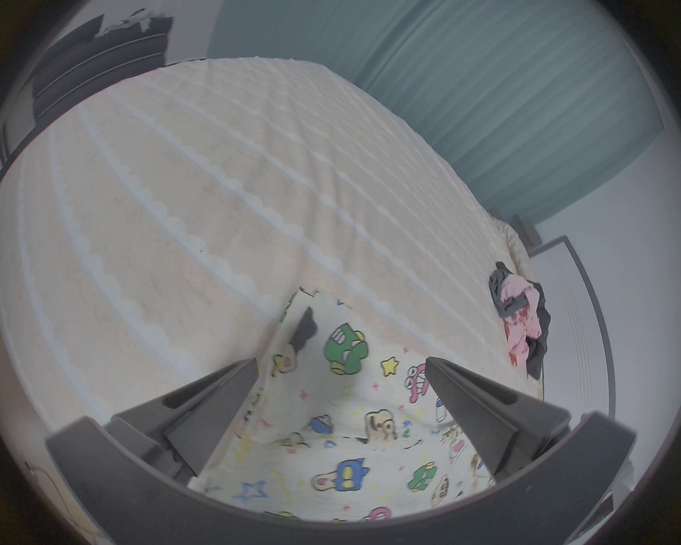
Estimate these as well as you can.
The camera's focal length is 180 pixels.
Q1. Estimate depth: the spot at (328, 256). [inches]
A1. 8.0 inches

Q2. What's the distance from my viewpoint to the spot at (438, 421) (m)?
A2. 0.181 meters

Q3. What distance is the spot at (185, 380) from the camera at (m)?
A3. 0.096 meters

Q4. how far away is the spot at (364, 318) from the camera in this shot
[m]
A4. 0.197 meters

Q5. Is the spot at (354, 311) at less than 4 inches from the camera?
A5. no

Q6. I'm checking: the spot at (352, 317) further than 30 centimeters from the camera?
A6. no

